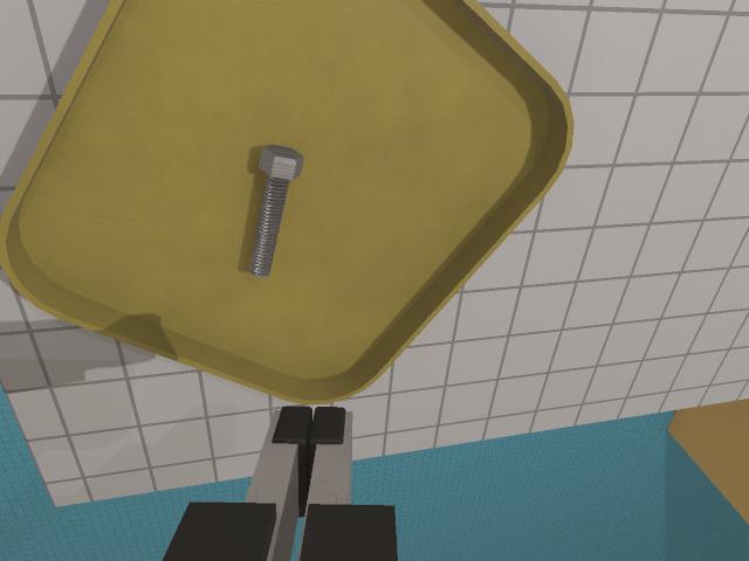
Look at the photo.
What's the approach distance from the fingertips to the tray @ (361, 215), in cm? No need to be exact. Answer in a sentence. Only counting the approach direction, the tray @ (361, 215) is forward of the fingertip plane by 11 cm.
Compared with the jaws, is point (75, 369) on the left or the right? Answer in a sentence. Horizontally, point (75, 369) is offset from the gripper to the left.
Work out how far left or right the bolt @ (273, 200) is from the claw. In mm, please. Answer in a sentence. Taken left-right from the claw, the bolt @ (273, 200) is located 24 mm to the left.
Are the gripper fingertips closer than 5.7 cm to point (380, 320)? No.
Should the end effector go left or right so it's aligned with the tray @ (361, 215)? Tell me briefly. Measured against the claw, the tray @ (361, 215) lies right.
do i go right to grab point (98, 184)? No.
